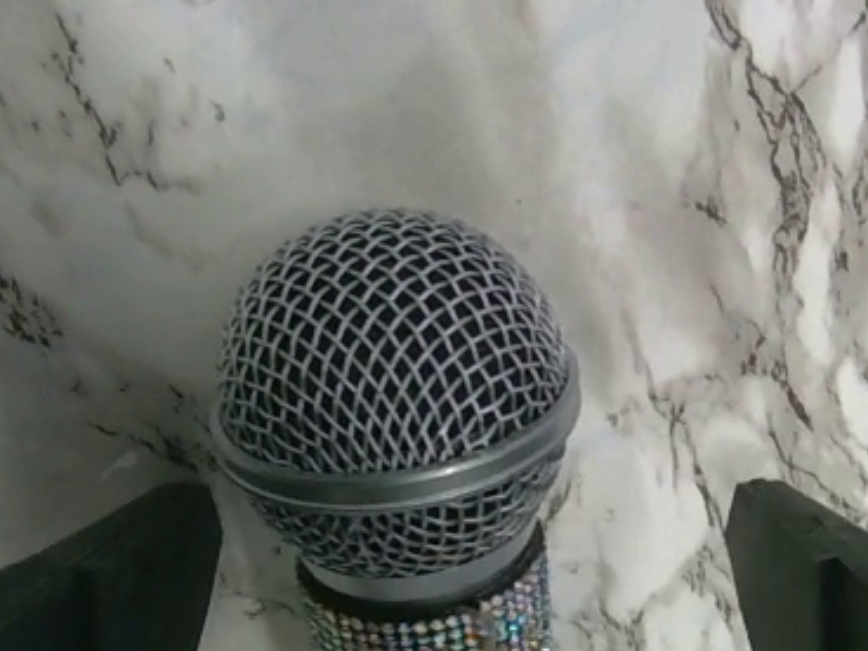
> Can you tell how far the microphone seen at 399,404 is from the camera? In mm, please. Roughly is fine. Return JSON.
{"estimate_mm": 110}
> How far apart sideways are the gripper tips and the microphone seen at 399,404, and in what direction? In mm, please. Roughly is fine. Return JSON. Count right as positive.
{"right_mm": -7}
